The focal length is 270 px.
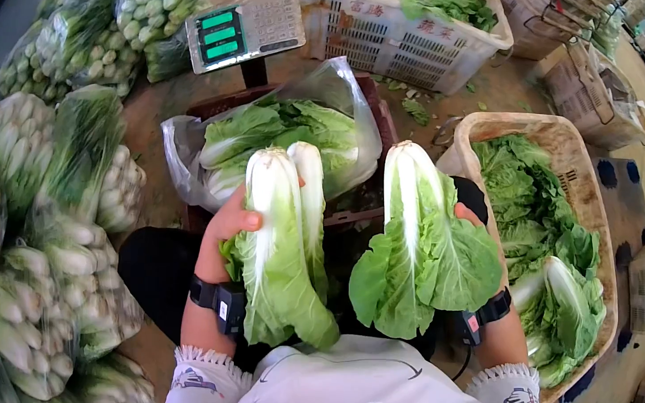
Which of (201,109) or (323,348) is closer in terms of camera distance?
(323,348)

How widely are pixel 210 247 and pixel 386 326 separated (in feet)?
0.760

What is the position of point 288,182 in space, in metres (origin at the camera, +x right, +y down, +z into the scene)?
(-0.034, -0.018, 0.267)

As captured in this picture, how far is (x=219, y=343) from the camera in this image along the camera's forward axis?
311 millimetres

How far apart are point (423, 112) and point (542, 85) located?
85.1 cm

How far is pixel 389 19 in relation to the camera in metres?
0.620

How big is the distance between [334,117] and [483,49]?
0.503 metres

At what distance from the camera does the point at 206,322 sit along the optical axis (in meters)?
0.308

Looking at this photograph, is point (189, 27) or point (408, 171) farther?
point (189, 27)

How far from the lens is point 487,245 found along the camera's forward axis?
0.281 metres

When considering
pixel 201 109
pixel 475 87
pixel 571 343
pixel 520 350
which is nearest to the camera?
pixel 520 350

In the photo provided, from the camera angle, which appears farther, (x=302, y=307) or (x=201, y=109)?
(x=201, y=109)

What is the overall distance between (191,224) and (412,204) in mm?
428

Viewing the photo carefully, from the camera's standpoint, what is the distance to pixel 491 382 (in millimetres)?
242

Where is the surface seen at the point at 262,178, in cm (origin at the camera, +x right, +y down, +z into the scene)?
(-5.9, -2.2, 25.9)

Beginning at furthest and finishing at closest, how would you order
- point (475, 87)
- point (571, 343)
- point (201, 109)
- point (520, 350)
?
point (475, 87) → point (201, 109) → point (571, 343) → point (520, 350)

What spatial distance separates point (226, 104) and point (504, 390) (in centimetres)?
74.9

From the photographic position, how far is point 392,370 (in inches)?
8.87

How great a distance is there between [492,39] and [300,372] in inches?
33.04

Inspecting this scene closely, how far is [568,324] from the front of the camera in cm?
33.2

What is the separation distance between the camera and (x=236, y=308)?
11.73 inches

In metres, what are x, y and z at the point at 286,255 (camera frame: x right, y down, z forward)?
(-0.036, 0.053, 0.267)

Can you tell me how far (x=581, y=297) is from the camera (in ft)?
1.092
